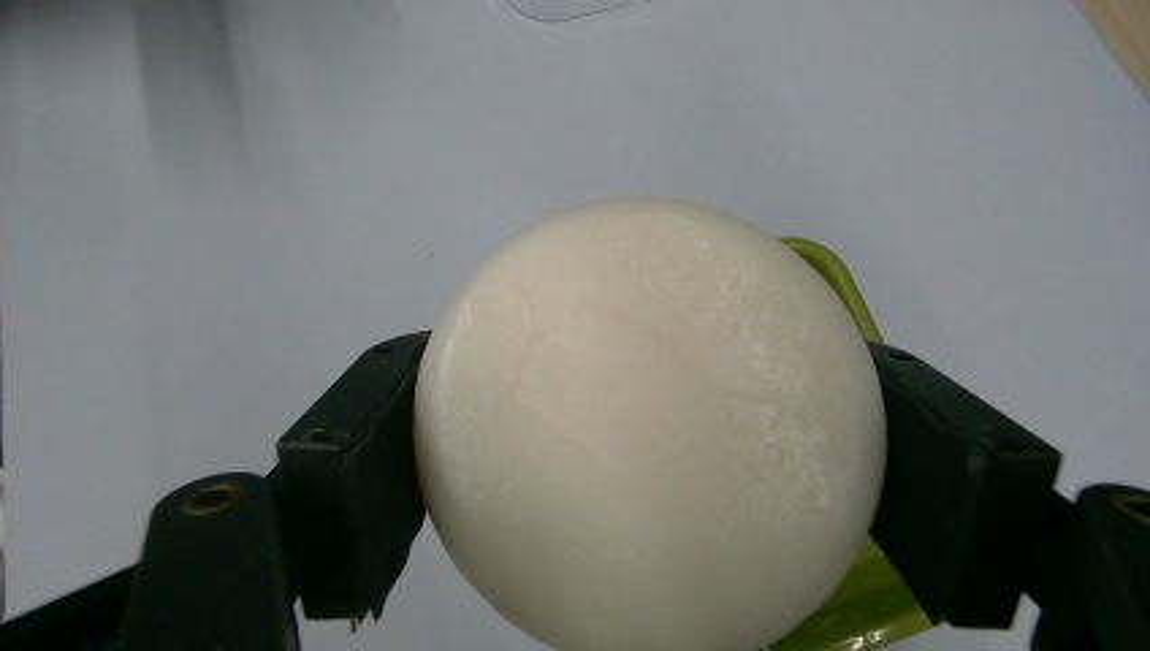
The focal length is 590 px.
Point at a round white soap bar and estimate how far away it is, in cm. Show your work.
Pixel: (652, 427)
Edge pixels: (416, 425), (882, 425)
Span in the image = 882 − 416 = 466 px
Real span ≈ 6.0 cm
Distance = focal length × real span / span in the image = 590 × 6.0 / 466 = 7.6 cm
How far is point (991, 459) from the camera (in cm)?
6.4
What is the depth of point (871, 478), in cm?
7.5
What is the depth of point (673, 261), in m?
0.075
